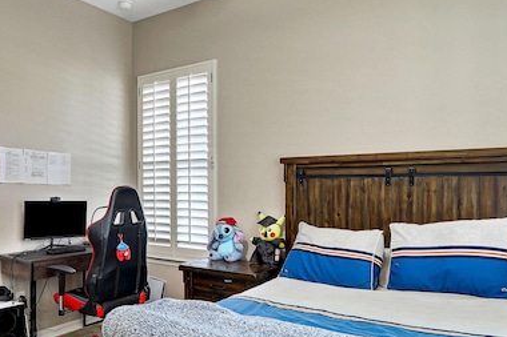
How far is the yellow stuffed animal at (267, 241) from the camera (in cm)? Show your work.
Opposite edges: (270, 215), (265, 265)
True size ≈ 36.6 cm
Size in pixels = √((270 - 265)² + (265 - 215)²) = 50 px
Focal length ≈ 430 px
Distance from the camera = focal length × true size / size in pixels = 430 × 36.6 / 50 = 314.8 cm
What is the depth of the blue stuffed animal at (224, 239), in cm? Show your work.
Opposite edges: (226, 216), (226, 262)
True size ≈ 34.7 cm
Size in pixels = 262 - 216 = 46 px
Distance from the camera = focal length × true size / size in pixels = 430 × 34.7 / 46 = 324.4 cm
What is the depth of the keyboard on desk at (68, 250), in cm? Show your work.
Opposite edges: (44, 249), (87, 249)
True size ≈ 34.3 cm
Size in pixels = 87 - 44 = 43 px
Distance from the camera = focal length × true size / size in pixels = 430 × 34.3 / 43 = 343.0 cm
